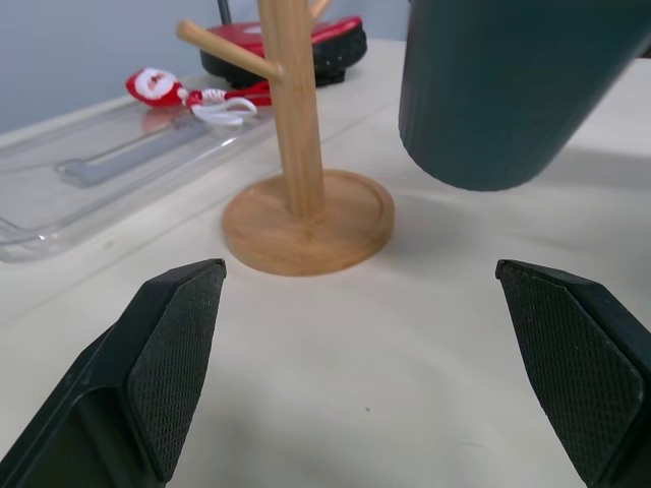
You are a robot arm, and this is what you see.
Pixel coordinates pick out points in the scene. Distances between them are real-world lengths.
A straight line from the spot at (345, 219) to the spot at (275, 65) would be 4.4 inches long.
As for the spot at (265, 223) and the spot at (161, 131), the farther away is the spot at (161, 131).
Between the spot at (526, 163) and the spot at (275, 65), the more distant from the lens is the spot at (275, 65).
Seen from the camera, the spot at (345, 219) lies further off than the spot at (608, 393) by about 8.8 inches.
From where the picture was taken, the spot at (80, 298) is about 10.0 inches away.
